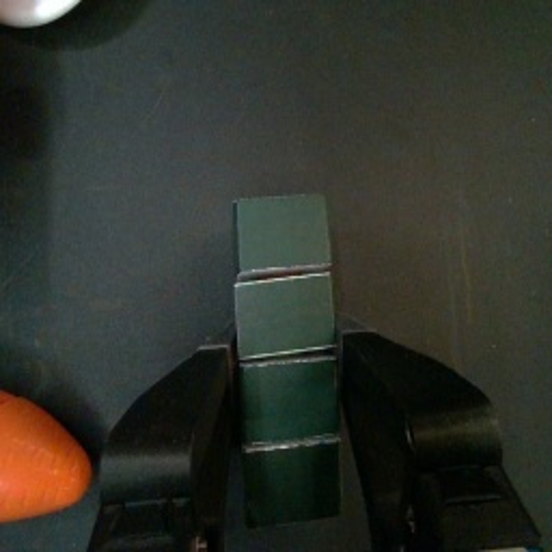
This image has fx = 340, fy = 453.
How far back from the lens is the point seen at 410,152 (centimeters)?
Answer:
16.7 cm
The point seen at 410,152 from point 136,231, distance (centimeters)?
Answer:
13.3 cm
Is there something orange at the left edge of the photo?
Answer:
Yes, a rounded orange object is partly in view at the left edge.
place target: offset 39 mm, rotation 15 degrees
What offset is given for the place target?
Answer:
The offset given for the place target is 39 mm.
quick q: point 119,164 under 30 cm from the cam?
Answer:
yes
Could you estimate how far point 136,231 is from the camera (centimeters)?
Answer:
14.8 cm
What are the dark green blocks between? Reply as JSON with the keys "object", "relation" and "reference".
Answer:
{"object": "dark green blocks", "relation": "between", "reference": "black gripper fingers"}
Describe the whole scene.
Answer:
A row of dark green blocks sits on a dark surface, with two black gripper fingers on either side of its lower part. A rounded orange object is partly visible at the left edge, and part of a pale, shiny object shows in the top left corner.
